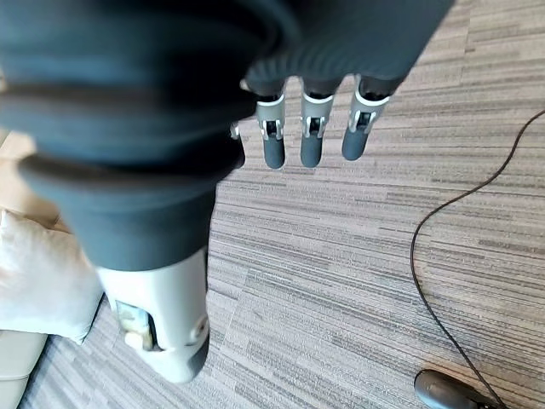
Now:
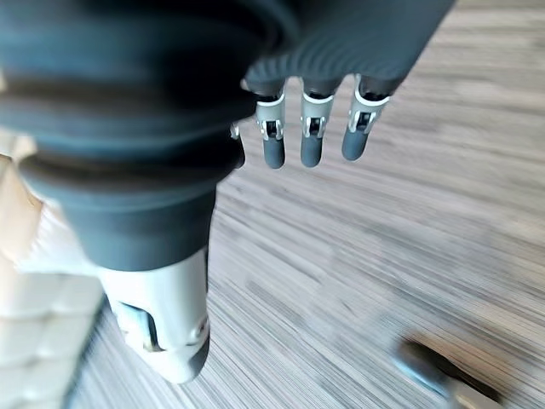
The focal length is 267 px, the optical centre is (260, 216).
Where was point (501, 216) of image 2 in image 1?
[349, 224]
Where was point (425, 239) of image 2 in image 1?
[306, 249]
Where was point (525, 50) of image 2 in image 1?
hidden
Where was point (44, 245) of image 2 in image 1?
out of view
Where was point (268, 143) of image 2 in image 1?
on the gripper
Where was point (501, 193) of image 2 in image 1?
[347, 209]
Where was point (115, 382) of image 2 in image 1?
out of view
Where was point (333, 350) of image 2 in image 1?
[249, 355]
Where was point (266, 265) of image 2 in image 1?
hidden
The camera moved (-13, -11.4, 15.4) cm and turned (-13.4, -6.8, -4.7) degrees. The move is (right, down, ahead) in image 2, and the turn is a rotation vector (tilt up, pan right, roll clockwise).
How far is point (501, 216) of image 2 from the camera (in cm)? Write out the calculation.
Same point in image 1: (349, 224)
Lens distortion: small
Corrected for the turn = (349, 224) rotated by (13.4, 6.8, 4.7) degrees = (390, 169)
Shift in x = 390 - 501 = -111 px
Pixels from centre = 390 - 260 = 130 px
Depth = (focal length * move right - pixels from centre * move ahead) / shift = (267 * (-13) - 130 * 15.4) / (-111) = (-3471 - 2002) / (-111) = -5473 / (-111) = 49.3 cm
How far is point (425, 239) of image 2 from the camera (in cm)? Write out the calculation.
Same point in image 1: (306, 249)
Lens distortion: small
Corrected for the turn = (306, 249) rotated by (13.4, 6.8, 4.7) degrees = (339, 191)
Shift in x = 339 - 425 = -86 px
Pixels from centre = 339 - 260 = 79 px
Depth = (focal length * move right - pixels from centre * move ahead) / shift = (267 * (-13) - 79 * 15.4) / (-86) = (-3471 - 1216.6) / (-86) = -4687.6 / (-86) = 54.5 cm
